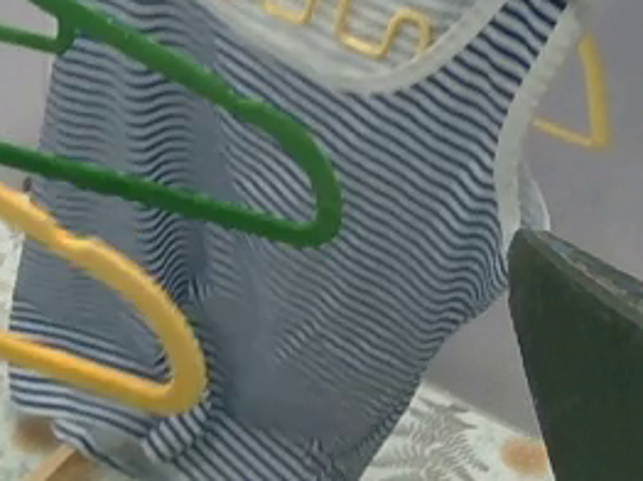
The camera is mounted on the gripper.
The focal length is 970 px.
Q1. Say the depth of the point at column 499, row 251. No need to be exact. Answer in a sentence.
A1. Along the camera's viewing axis, the point at column 499, row 251 is 56 centimetres out.

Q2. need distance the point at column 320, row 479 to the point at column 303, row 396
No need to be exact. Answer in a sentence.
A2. The 3D distance between the point at column 320, row 479 and the point at column 303, row 396 comes to 8 centimetres.

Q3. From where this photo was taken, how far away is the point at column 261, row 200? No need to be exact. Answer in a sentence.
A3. Measured from the camera, the point at column 261, row 200 is 59 centimetres away.

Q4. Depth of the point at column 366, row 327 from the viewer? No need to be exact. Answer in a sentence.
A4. The point at column 366, row 327 has a depth from the camera of 62 centimetres.

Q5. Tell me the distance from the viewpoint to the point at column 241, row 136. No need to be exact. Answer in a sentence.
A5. Relative to the camera, the point at column 241, row 136 sits at a depth of 57 centimetres.

